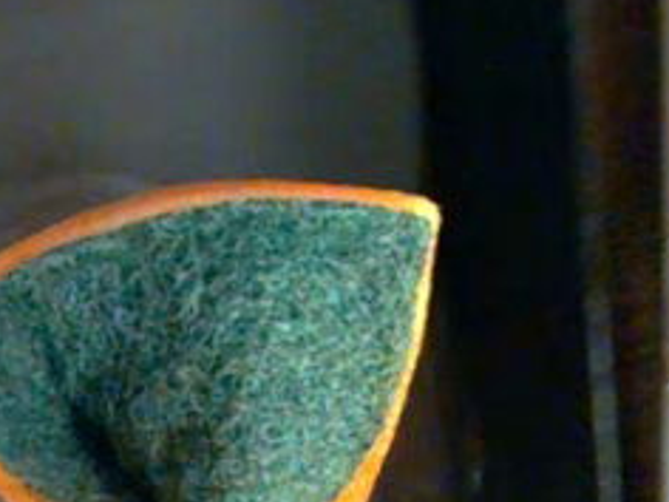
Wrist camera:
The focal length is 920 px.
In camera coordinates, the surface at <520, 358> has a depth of 16 cm.
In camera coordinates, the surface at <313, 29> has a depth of 16 cm.
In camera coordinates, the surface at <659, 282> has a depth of 17 cm.
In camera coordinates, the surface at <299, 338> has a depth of 9 cm.
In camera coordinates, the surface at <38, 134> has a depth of 14 cm.
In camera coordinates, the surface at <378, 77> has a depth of 16 cm.
